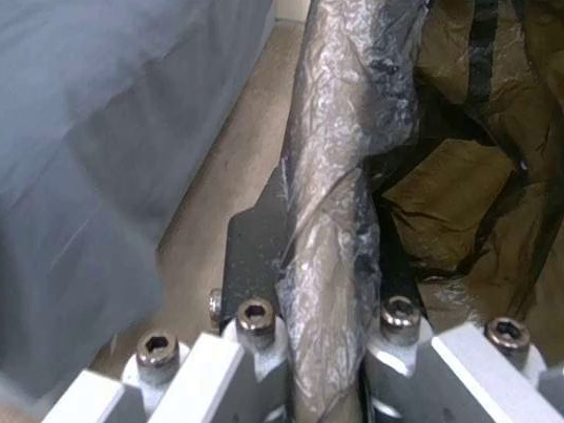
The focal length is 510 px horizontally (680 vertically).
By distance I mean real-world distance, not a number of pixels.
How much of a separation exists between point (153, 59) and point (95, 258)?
0.526 ft

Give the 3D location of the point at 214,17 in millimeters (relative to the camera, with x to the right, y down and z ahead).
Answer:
(-83, -177, 614)

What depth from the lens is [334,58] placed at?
11.2cm

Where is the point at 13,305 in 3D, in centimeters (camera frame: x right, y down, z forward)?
(-19.9, 5.3, 37.4)

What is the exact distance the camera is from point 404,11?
4.56 inches

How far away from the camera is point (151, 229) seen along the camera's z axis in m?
0.514

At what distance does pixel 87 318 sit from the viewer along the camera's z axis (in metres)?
0.422

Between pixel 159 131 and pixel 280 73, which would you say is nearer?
pixel 159 131

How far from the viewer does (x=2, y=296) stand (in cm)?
36.5

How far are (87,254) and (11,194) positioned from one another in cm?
7.2

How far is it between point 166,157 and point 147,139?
0.147ft

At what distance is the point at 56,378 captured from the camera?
16.84 inches

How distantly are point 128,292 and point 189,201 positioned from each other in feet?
1.021

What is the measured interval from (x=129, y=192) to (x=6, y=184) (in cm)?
12.6

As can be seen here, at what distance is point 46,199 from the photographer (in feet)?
1.210

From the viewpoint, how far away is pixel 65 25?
0.450 m

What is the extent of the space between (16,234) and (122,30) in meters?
0.177

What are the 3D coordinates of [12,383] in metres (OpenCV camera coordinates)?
(-0.214, 0.102, 0.404)

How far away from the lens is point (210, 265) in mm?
668
